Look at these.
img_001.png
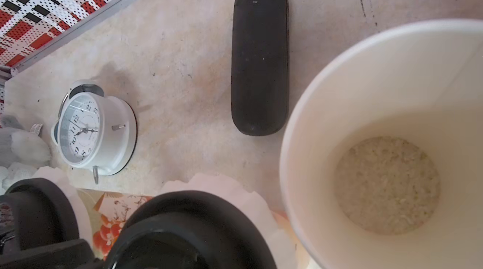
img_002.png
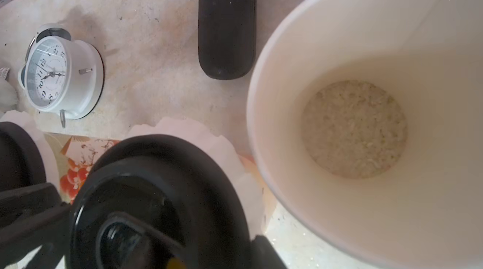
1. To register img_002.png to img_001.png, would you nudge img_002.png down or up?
Down.
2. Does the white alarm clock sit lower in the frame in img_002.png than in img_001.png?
No.
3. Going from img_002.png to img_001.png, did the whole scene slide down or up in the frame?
Down.
